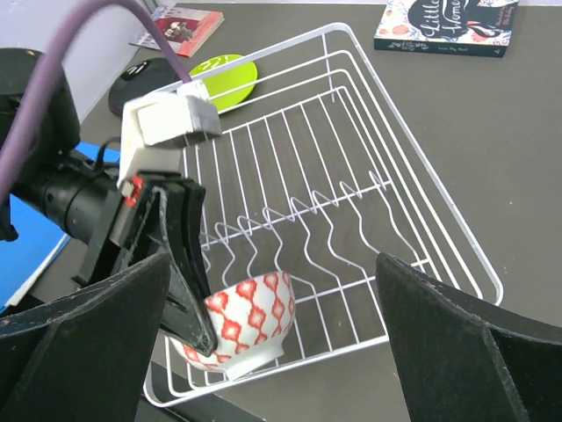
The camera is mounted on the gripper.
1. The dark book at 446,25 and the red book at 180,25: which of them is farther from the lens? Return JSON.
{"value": "red book"}
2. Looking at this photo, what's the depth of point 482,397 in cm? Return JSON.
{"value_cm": 7.3}
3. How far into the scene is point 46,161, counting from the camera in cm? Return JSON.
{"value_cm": 23.9}
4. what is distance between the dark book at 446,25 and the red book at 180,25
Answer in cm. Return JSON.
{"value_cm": 54.9}
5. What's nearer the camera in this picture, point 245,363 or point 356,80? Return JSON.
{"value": "point 245,363"}
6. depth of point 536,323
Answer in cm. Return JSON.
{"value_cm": 7.9}
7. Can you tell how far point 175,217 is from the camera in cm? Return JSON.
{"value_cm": 23.6}
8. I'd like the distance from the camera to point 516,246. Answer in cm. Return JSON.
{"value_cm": 38.0}
